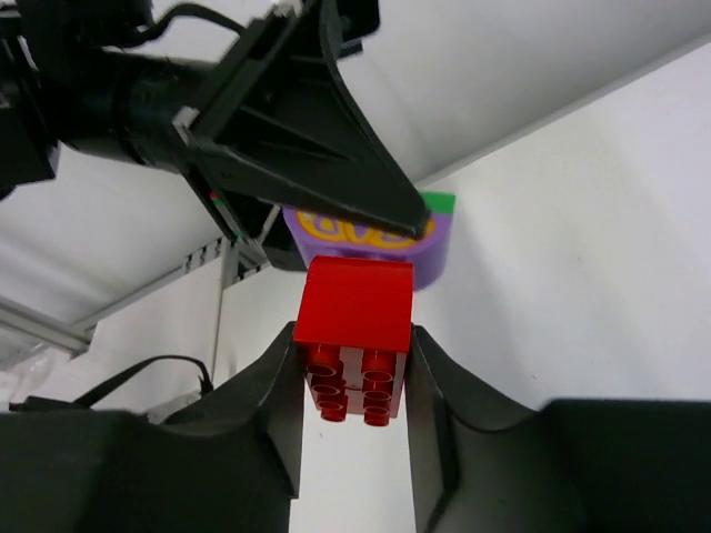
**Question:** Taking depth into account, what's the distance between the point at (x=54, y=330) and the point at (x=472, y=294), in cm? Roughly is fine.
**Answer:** 63 cm

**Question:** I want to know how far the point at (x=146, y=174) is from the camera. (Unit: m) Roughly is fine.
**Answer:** 0.55 m

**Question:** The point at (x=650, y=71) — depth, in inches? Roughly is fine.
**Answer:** 16 in

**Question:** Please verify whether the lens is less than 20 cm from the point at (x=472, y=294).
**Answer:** Nope

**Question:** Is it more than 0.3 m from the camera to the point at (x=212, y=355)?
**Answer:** Yep

